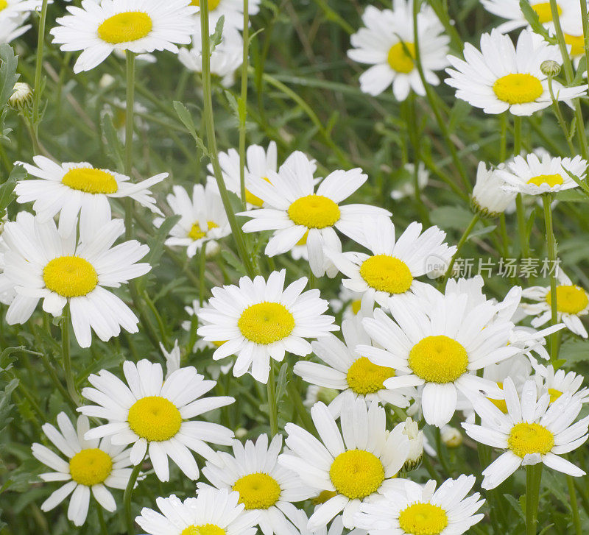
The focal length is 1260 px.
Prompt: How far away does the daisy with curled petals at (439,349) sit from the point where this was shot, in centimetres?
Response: approximately 39.2cm

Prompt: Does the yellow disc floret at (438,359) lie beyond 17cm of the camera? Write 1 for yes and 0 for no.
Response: 1

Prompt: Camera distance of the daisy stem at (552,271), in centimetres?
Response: approximately 42.8cm

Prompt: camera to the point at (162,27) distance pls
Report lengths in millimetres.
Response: approximately 451mm

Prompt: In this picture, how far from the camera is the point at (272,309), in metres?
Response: approximately 0.412m

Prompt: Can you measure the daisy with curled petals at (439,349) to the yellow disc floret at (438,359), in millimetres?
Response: approximately 5mm

